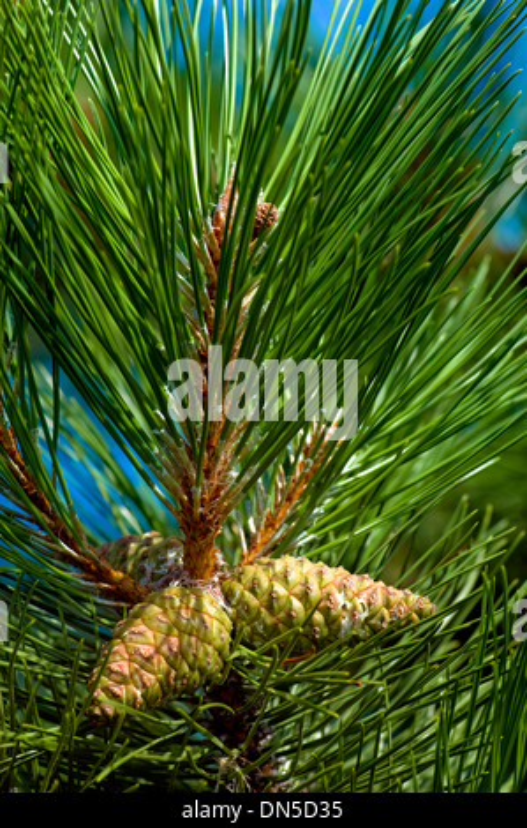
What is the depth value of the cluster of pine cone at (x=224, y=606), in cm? 50.4 cm.
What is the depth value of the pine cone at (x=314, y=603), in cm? 49.9 cm.
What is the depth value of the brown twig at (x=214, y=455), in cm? 49.8 cm.
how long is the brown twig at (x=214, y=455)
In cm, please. 13.6 cm.
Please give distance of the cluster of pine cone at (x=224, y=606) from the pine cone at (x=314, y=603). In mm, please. 30 mm.
